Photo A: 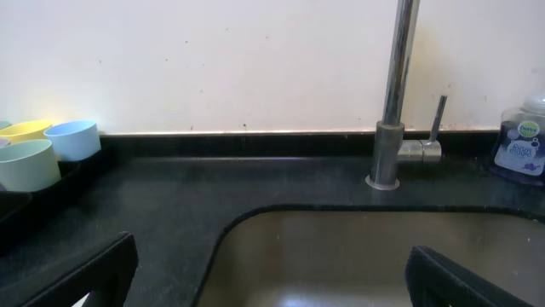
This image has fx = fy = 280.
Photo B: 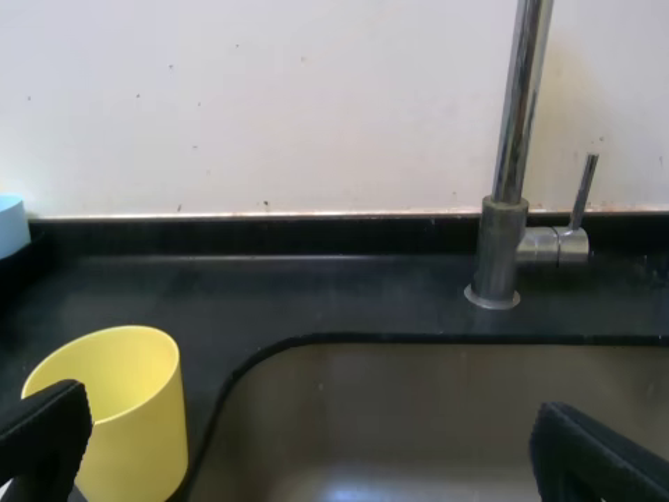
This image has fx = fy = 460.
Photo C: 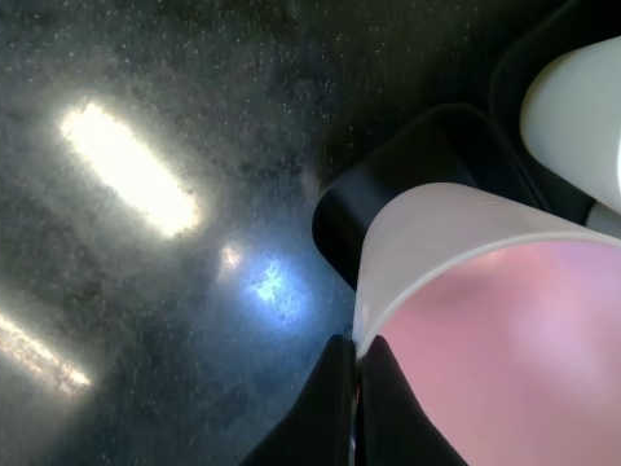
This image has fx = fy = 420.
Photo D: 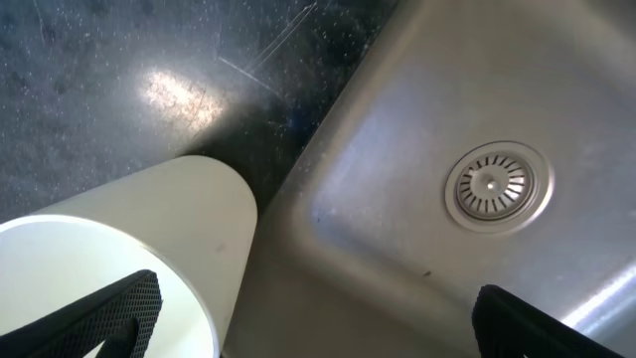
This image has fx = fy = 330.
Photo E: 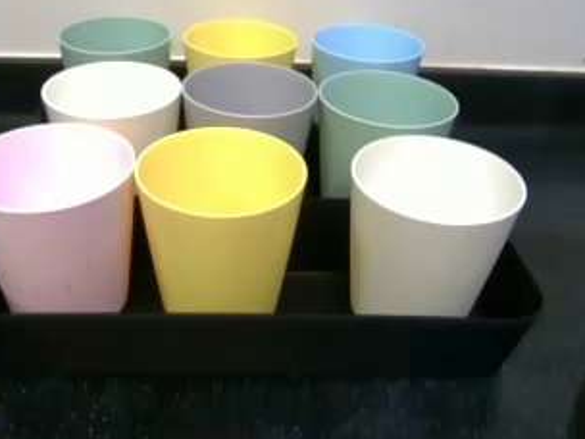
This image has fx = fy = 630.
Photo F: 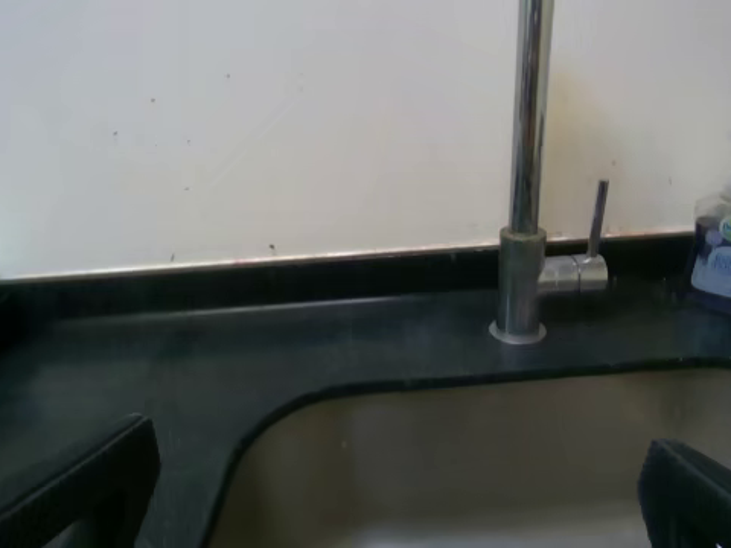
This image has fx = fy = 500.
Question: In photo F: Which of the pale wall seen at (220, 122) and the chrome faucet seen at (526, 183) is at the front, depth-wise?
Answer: chrome faucet

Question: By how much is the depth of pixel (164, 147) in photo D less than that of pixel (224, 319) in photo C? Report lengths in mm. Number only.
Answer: 67

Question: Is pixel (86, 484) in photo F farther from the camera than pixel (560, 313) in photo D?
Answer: no

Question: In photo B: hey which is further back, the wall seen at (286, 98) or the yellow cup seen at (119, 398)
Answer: wall

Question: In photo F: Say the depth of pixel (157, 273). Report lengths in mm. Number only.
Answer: 509

